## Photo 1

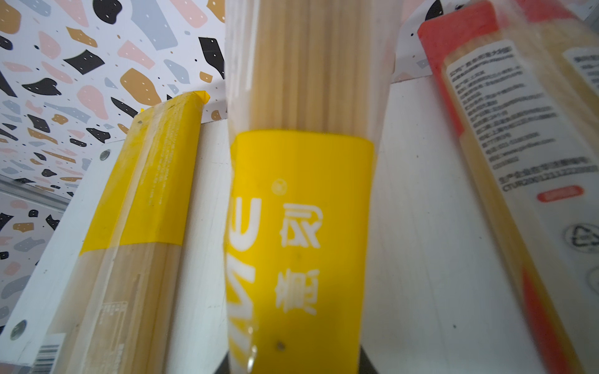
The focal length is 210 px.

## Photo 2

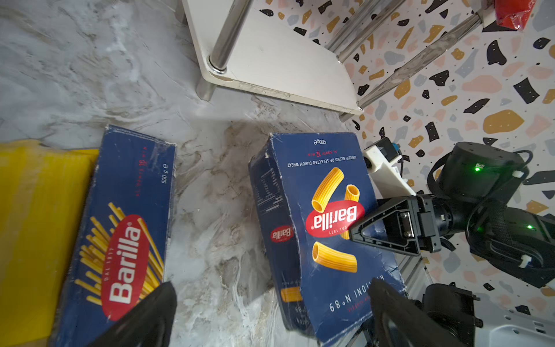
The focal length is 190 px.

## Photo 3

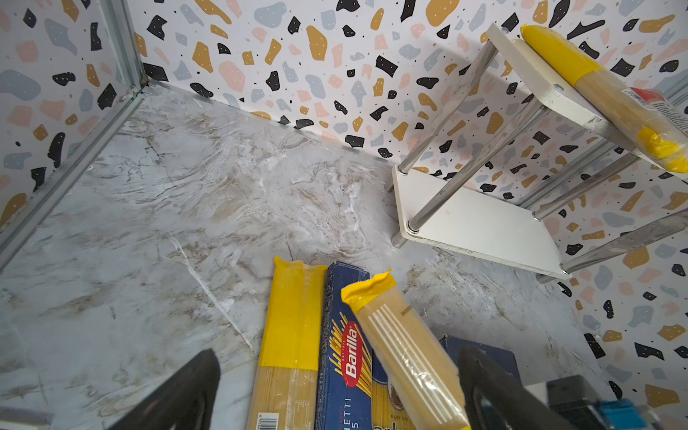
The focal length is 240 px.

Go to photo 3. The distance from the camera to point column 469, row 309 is 512 mm.
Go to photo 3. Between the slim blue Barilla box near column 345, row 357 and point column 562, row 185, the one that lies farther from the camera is point column 562, row 185.
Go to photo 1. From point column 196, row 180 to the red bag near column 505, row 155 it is 214 mm.
